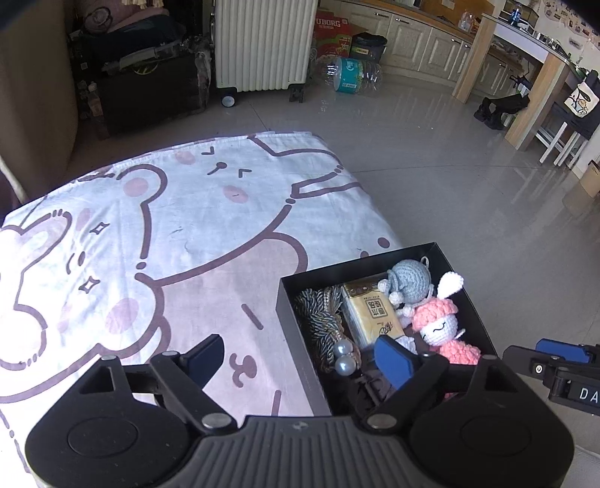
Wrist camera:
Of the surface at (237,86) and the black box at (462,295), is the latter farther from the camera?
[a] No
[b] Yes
[a]

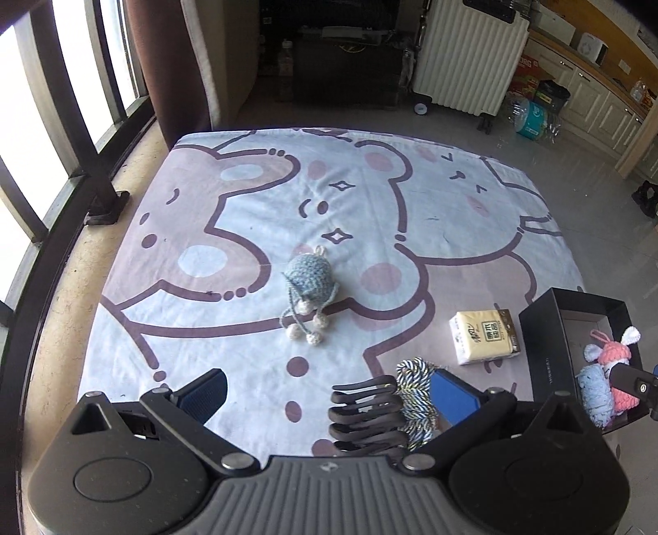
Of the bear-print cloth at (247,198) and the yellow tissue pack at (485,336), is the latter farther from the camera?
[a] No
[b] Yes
[a]

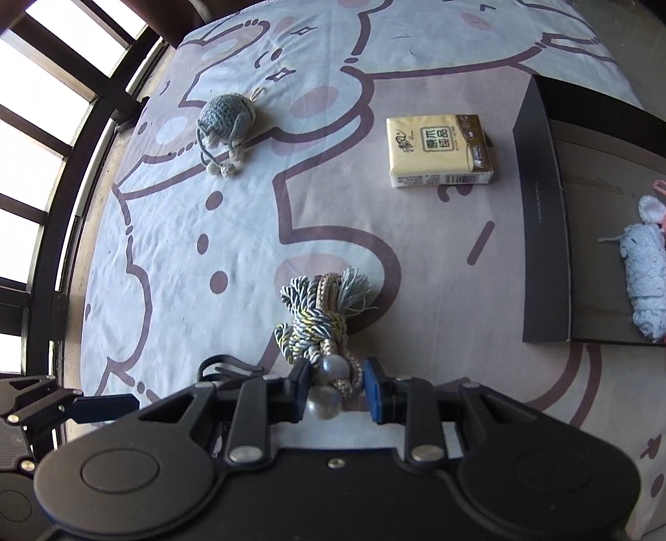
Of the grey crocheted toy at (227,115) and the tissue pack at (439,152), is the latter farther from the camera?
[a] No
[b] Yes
[a]

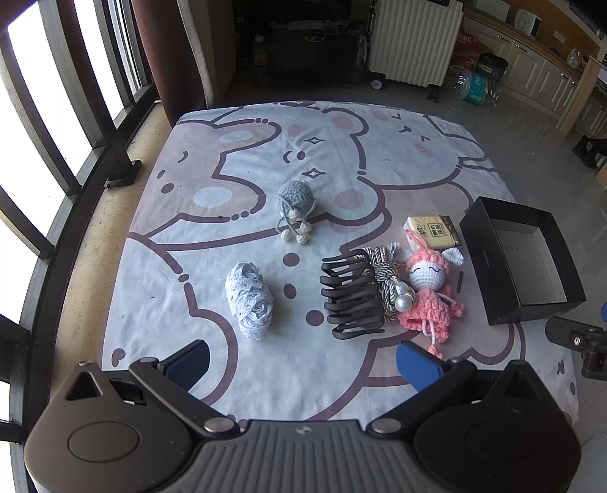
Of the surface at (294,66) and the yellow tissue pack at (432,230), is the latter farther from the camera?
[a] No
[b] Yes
[a]

